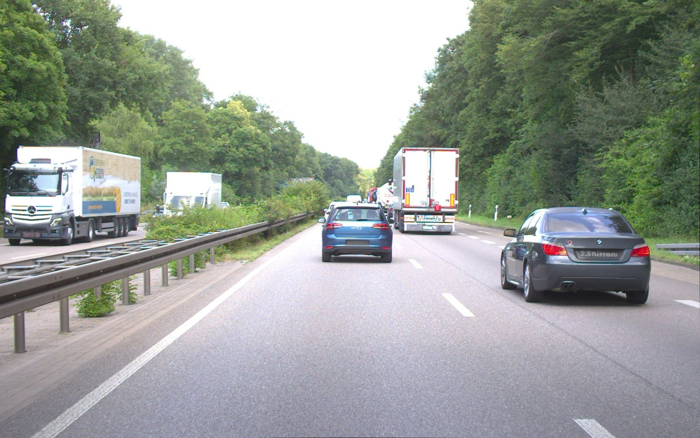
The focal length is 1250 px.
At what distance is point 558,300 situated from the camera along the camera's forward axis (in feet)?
58.8

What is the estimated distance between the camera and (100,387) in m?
10.1

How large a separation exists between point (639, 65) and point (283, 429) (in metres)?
54.0

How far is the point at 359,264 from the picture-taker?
2923cm

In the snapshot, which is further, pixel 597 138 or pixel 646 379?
pixel 597 138

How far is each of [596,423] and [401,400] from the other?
1601 mm

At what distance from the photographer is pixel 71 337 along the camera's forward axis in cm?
1431

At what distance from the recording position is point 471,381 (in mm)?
10643

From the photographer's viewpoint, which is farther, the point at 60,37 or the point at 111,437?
the point at 60,37

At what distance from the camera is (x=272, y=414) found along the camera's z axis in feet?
29.2

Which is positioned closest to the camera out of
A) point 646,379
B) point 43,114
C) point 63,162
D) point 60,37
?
point 646,379

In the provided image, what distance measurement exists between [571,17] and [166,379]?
1998 inches

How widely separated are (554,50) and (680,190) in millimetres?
22657

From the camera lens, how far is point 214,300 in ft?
61.5

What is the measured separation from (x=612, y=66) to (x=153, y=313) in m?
47.4

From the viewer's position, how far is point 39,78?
66944 millimetres

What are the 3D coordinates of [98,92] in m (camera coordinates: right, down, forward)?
(-15.46, -7.54, 77.61)

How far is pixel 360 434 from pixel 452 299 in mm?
11352

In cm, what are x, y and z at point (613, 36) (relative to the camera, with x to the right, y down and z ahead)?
(1228, -816, 5773)

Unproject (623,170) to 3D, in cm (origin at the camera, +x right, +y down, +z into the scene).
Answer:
(1152, -182, 5219)

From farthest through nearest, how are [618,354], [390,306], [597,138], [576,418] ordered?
[597,138] → [390,306] → [618,354] → [576,418]

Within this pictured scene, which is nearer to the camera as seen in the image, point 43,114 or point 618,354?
point 618,354

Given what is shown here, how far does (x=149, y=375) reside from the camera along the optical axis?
1073cm
